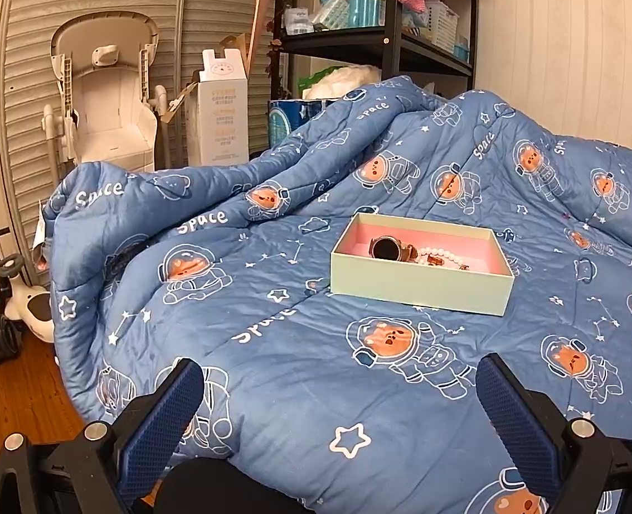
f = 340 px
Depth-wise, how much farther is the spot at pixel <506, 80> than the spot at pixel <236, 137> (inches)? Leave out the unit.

18.6

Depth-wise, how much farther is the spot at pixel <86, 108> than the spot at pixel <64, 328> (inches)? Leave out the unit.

29.5

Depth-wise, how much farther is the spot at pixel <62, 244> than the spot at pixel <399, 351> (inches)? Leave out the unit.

1.8

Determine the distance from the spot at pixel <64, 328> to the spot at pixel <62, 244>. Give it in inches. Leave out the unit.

3.9

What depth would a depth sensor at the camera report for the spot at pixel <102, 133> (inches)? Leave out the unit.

45.1

